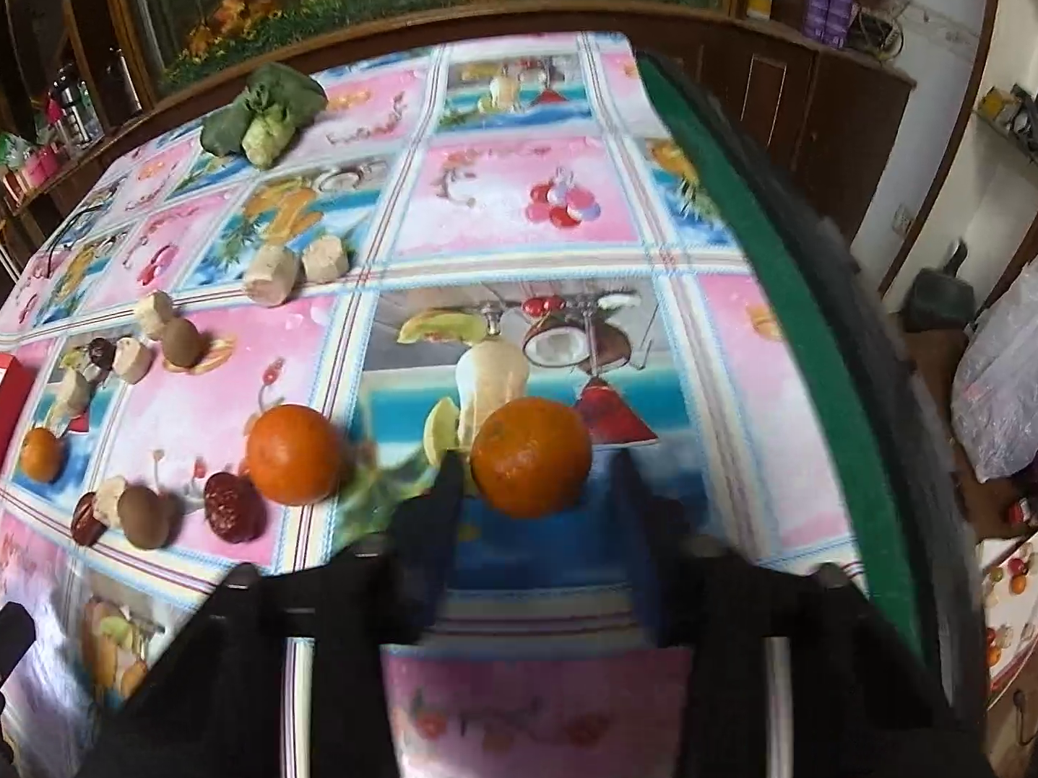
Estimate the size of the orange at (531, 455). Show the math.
True size ≈ 3.4 cm
Opposite edges: (507, 515), (554, 401)
Apparent size = √((554 - 507)² + (515 - 401)²) = 123 px
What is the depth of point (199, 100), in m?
0.882
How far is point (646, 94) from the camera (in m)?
0.340
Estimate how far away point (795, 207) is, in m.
0.210
